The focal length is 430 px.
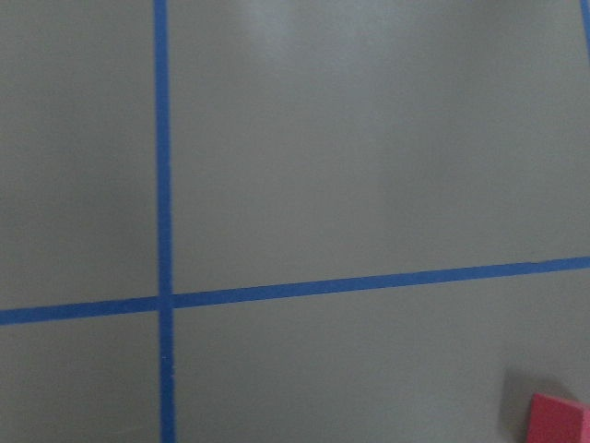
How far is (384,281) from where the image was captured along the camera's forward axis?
1.111 ft

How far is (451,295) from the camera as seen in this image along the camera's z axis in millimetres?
348

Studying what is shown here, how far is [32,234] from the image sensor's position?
0.957ft

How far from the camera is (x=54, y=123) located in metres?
0.303

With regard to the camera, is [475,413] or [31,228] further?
[475,413]

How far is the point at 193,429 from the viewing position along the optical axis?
29.8cm

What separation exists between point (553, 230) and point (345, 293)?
0.653 feet

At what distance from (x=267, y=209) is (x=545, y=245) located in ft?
0.801

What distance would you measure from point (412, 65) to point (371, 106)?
5.4 cm

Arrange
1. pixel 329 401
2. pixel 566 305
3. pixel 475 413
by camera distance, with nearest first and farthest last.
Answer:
pixel 329 401, pixel 475 413, pixel 566 305

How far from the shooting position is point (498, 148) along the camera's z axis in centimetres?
37.3

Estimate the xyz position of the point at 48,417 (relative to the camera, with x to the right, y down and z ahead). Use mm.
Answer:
(-163, 128, 281)

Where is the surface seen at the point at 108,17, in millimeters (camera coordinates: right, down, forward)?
(-140, -154, 319)

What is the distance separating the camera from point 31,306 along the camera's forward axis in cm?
28.6

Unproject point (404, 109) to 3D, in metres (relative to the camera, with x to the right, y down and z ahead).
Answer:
(0.092, -0.095, 0.359)

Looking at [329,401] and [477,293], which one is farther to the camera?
[477,293]

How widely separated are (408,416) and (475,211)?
0.174 meters

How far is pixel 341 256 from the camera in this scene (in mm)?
334

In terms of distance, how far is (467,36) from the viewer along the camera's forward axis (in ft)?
1.245

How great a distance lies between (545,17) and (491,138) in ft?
0.455

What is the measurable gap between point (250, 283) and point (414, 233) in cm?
13.9

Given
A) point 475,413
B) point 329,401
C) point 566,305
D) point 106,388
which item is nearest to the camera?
point 106,388

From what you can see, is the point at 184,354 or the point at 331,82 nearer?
the point at 184,354
